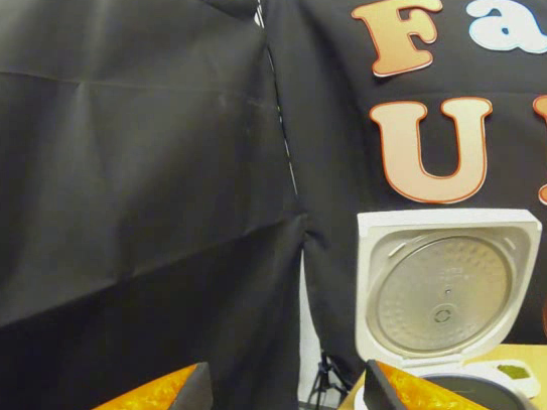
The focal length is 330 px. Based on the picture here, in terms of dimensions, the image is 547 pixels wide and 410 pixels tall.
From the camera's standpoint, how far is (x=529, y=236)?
300 millimetres

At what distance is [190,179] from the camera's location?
66.5 centimetres

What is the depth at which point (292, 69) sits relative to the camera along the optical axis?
997mm

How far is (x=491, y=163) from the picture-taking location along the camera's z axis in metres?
0.672

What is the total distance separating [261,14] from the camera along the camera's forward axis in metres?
1.033

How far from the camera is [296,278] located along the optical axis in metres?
1.055

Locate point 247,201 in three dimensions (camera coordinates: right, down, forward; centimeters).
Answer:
(-6.8, -1.0, 83.6)

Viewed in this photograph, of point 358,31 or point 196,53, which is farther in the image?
point 358,31

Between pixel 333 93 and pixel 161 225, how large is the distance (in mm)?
699

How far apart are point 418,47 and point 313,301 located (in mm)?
996

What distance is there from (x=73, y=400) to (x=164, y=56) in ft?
2.659

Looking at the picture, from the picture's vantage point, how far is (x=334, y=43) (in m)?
0.913

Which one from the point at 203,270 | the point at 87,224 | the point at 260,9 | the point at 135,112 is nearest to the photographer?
the point at 87,224

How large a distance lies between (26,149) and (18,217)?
4.54 inches

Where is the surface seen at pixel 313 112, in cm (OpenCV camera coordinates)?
(12.5, -33.7, 98.5)

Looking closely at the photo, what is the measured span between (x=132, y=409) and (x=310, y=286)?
3.399 feet

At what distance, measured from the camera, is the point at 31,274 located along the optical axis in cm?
36.4

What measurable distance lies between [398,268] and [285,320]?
2.483ft

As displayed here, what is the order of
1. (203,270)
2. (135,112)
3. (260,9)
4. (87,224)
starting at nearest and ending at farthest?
1. (87,224)
2. (135,112)
3. (203,270)
4. (260,9)

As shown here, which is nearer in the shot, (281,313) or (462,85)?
(462,85)

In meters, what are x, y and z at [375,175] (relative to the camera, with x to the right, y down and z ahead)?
(0.301, -0.103, 0.924)

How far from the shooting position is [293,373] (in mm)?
1109

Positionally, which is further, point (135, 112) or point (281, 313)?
point (281, 313)
